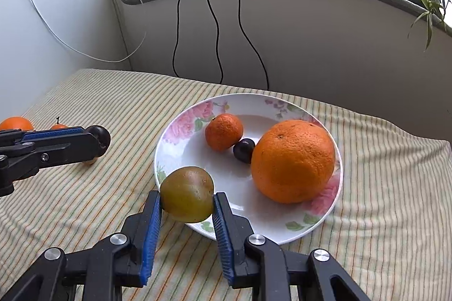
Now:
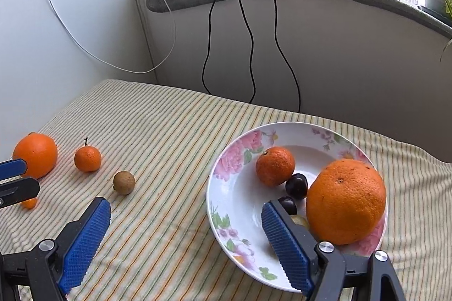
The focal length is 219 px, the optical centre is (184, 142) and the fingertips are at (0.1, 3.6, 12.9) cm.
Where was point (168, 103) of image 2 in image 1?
[135, 86]
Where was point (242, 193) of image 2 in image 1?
[192, 156]
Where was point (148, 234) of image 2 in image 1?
[106, 197]
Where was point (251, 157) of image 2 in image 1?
[202, 125]
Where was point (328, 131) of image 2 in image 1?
[281, 101]
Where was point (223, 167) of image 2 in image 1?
[173, 133]
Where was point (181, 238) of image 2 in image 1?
[135, 199]
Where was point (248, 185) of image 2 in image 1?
[198, 150]
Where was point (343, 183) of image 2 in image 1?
[283, 138]
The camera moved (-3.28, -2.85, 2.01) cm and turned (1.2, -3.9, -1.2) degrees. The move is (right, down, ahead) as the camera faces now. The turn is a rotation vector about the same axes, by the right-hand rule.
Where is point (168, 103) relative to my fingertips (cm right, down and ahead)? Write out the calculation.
In image 1: (135, 86)
Lens distortion: too large to triangulate
Depth by eye ≈ 34.9 cm
Right of the camera = (x - centre x) · depth / focal length = (168 - 184) · 34.9 / 219 = -2.5 cm
Down from the camera = (y - centre y) · depth / focal length = (103 - 142) · 34.9 / 219 = -6.2 cm
Offset = (right, down, depth) - fingertips = (-2.5, -6.2, 34.9) - (0.1, 3.6, 12.9) = (-2.6, -9.8, 22.0) cm
Between the fingers? no
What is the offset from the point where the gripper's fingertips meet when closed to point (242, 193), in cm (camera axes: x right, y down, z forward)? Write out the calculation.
In image 1: (192, 156)
Lens distortion: too large to triangulate
Depth by eye ≈ 19.8 cm
Right of the camera ≈ 5.5 cm
Down from the camera ≈ 4.8 cm
Offset = (right, down, depth) - fingertips = (5.5, 4.8, 19.8) - (0.1, 3.6, 12.9) = (5.4, 1.2, 6.9) cm
Between the fingers? no
